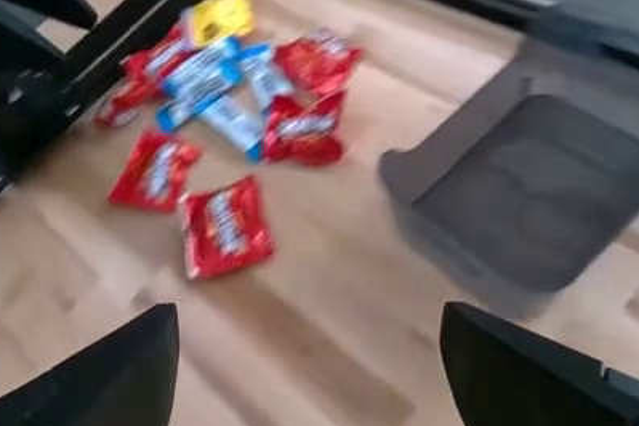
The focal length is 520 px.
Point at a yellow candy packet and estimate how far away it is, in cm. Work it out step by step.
Location: (220, 18)
Endpoints: (185, 28), (252, 10)
Size in pixels = sqrt((252 - 185)^2 + (28 - 10)^2) = 69 px
Actual size ≈ 7.6 cm
Depth = focal length * actual size / size in pixels = 520 * 7.6 / 69 = 57.3 cm
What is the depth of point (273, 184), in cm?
45.9
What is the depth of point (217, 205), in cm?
45.5
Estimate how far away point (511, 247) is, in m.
0.378
